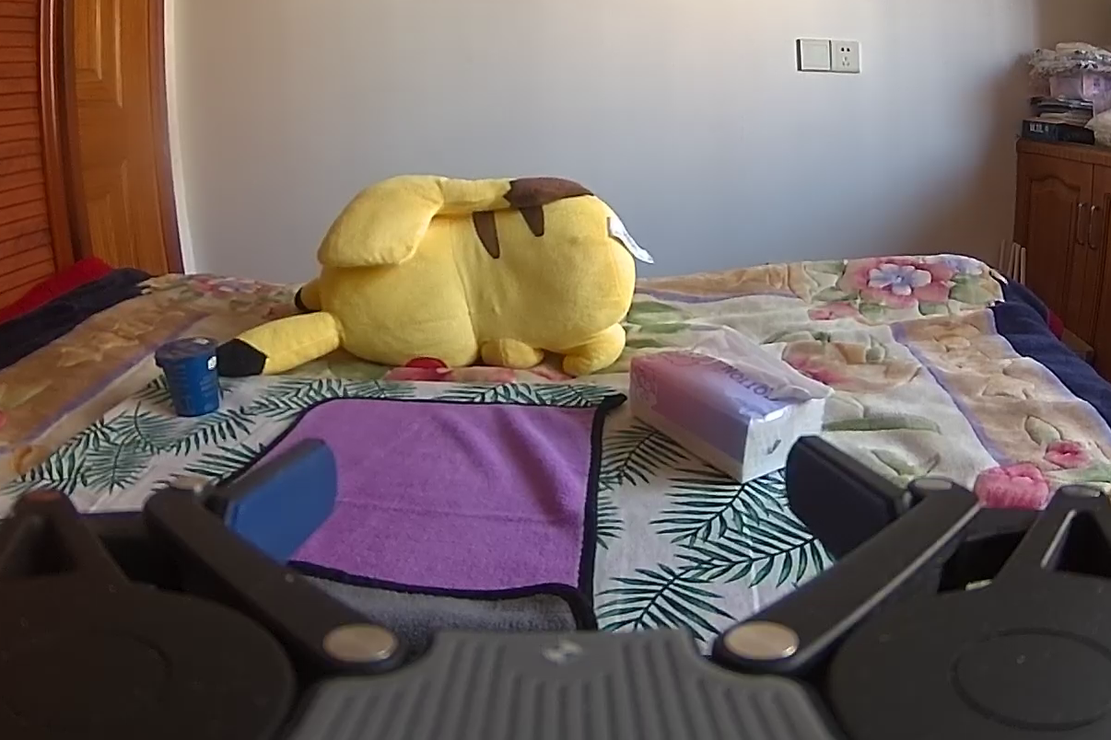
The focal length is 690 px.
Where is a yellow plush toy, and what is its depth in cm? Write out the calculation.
Pixel: (456, 271)
Edge pixels: (434, 177), (434, 358)
Span in the image = 358 - 177 = 181 px
True span ~ 21.4 cm
Distance from the camera = focal length * true span / span in the image = 690 * 21.4 / 181 = 81.6 cm
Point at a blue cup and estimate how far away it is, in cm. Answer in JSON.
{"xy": [190, 363], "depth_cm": 58.5}
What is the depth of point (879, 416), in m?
0.597
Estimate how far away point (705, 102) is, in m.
1.678
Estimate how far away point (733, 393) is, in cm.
49.9
